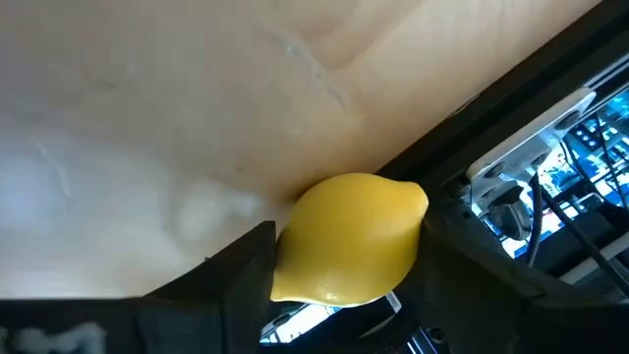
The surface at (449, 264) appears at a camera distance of 0.08 metres.
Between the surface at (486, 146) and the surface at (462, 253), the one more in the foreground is the surface at (462, 253).
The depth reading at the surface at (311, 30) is 0.06 metres.
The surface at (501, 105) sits 0.12 metres from the camera.
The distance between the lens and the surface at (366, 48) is 0.08 metres.
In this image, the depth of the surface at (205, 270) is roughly 0.07 metres.
